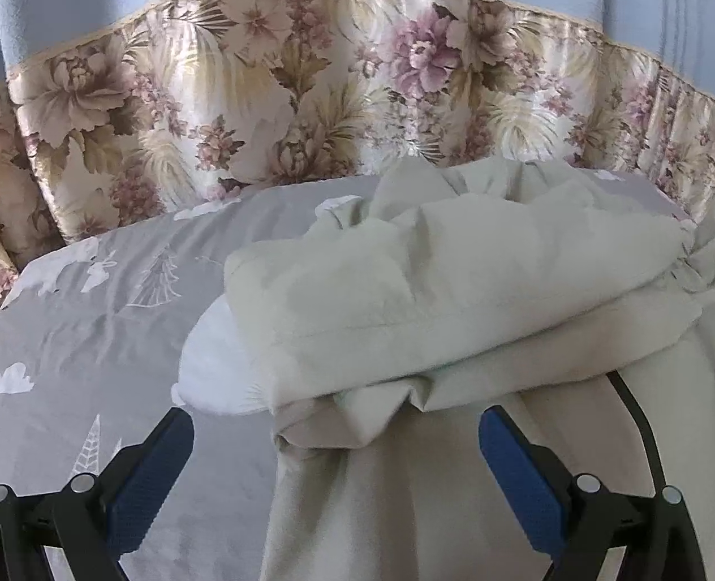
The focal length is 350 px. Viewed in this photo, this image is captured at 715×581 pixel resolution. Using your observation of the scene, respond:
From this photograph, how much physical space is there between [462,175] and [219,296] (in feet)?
0.742

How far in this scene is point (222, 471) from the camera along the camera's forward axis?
0.155 m

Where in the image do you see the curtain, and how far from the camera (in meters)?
(277, 93), 0.347 meters

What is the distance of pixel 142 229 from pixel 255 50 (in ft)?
0.760

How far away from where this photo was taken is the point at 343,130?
467 mm

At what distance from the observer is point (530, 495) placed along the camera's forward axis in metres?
0.069

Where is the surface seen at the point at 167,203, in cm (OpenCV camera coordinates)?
(-26.5, -12.7, 43.1)

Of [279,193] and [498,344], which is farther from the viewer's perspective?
[279,193]

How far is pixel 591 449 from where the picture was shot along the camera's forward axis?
0.151 meters

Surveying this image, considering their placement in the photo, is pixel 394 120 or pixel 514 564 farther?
pixel 394 120

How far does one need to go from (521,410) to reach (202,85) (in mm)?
382

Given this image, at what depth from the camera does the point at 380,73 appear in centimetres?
39.7

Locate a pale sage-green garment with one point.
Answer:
(447, 302)

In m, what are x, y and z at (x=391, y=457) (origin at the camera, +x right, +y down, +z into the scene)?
(0.017, 0.075, 0.146)

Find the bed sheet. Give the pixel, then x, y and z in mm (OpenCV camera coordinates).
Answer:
[107, 347], at (-189, 41, 213)

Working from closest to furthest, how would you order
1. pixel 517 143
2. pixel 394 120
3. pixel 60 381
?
pixel 60 381
pixel 394 120
pixel 517 143

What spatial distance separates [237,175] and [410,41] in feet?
0.878

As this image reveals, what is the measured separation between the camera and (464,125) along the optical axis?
45.8cm

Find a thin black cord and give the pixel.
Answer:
(639, 421)

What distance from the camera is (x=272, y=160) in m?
0.386

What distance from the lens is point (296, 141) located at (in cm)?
40.5
